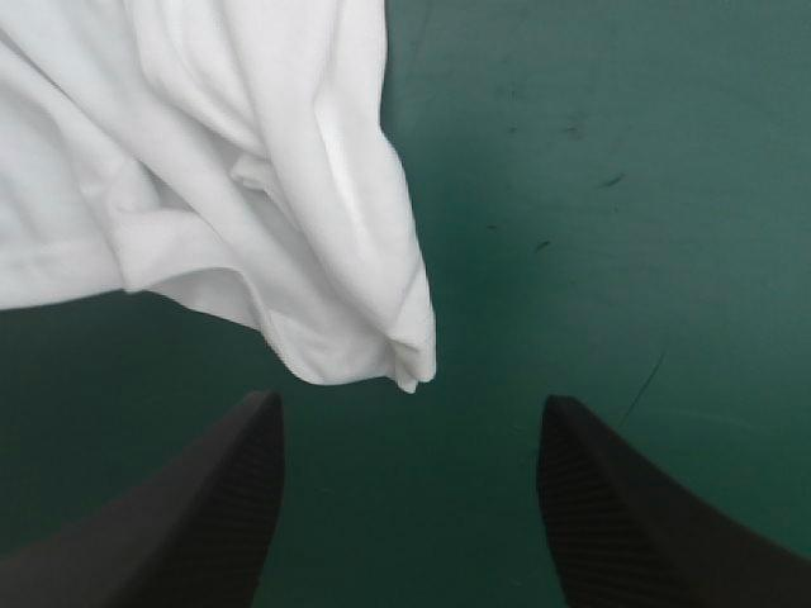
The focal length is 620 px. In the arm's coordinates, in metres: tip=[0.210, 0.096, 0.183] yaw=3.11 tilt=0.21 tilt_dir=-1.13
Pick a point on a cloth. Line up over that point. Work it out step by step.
Cloth: pixel (198, 157)
Spot straight below the gripper: (432, 329)
Gap right in the picture ≈ -0.080 m
Gap up in the picture ≈ 0.054 m
Picture right, in the arm's axes = (cos(yaw), sin(yaw)) = (cos(3.11), sin(3.11)) = (-1.000, 0.032)
Picture up, in the arm's axes = (-sin(yaw), cos(yaw)) = (-0.032, -1.000)
Move = gap right × picture right + gap up × picture up = -0.080 × (-1.000, 0.032) + 0.054 × (-0.032, -1.000) = (0.078, -0.057) m
Target = tip + move = (0.210, 0.096) + (0.078, -0.057) = (0.288, 0.039) m
Distance to move = √(0.078² + (-0.057)²) = 0.097 m
Already lined up (within 0.02 m)? 0.097 ≥ 0.02, so no
